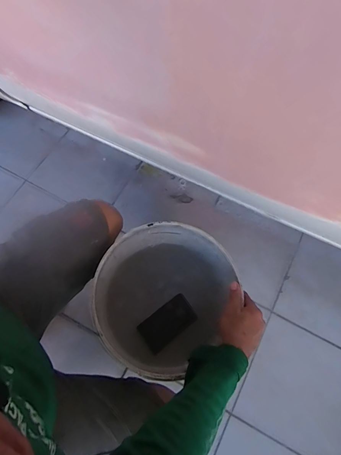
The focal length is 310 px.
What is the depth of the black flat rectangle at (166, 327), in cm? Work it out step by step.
Endpoints: (144, 342), (191, 305)
Actual span ≈ 12.9 cm
Span in pixels = sqrt((191 - 144)^2 + (342 - 305)^2) = 60 px
Depth = focal length * actual span / span in pixels = 310 * 12.9 / 60 = 66.7 cm
